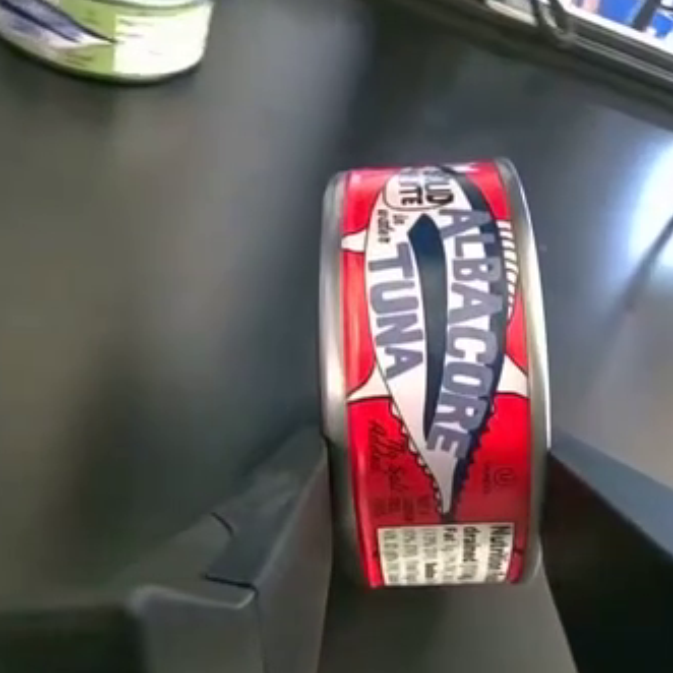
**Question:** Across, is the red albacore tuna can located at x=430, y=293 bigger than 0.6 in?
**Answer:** yes

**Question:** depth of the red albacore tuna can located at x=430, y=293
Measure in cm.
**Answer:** about 10 cm

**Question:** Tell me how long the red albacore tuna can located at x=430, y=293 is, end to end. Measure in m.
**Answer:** about 0.07 m

